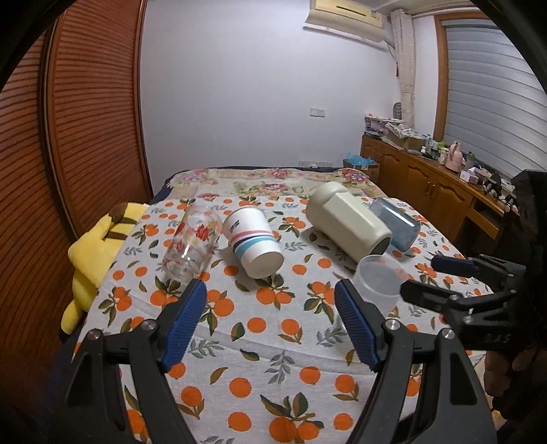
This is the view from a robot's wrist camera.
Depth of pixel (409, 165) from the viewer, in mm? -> About 1461 mm.
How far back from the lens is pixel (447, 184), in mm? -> About 1077 mm.
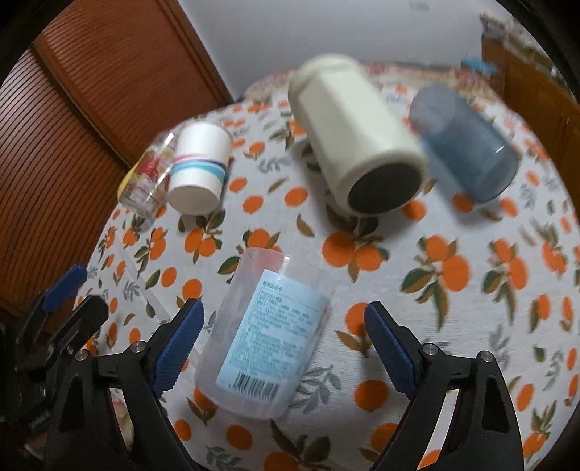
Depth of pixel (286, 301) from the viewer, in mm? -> About 95 mm.
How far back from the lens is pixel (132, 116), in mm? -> About 623 mm.
